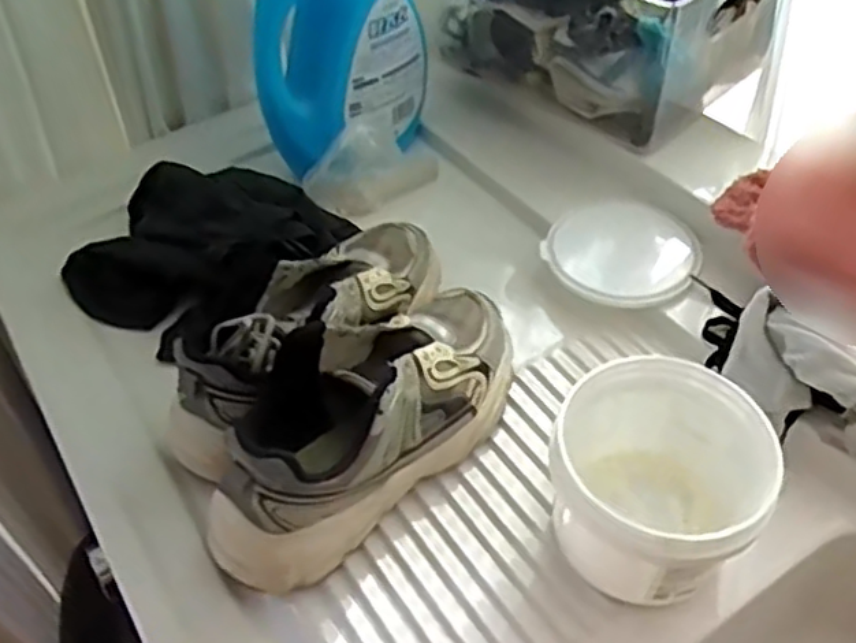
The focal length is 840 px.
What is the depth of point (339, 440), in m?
0.491
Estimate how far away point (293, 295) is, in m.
0.547
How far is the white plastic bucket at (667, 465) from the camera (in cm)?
48.7
